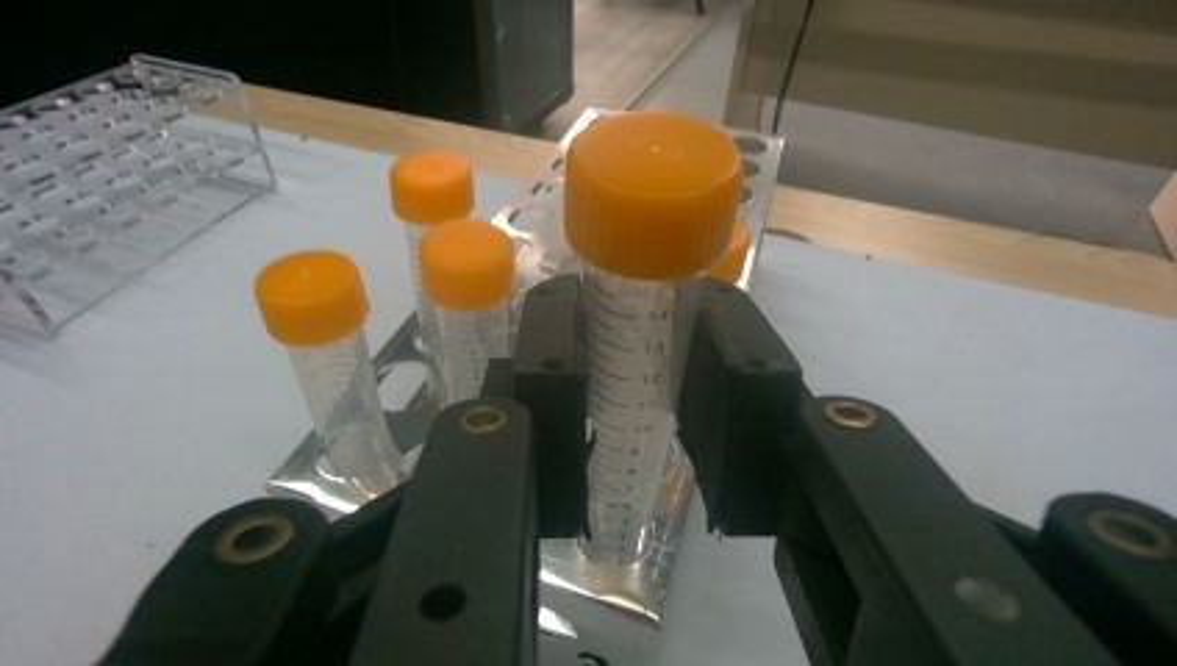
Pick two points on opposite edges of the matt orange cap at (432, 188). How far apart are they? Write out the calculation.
Actual size ≈ 2.0 cm
Edge pixels: (392, 188), (473, 188)
Size in the image = 473 − 392 = 81 px
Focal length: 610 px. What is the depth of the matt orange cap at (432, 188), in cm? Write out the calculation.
Depth = focal length × actual size ÷ size in the image = 610 × 2.0 ÷ 81 = 15.1 cm
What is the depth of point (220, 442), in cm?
24.6
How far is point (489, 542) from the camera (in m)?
0.054
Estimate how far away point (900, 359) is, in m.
0.290
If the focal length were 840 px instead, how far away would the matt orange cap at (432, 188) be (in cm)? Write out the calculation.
Depth = focal length × actual size ÷ size in the image = 840 × 2.0 ÷ 81 = 20.7 cm
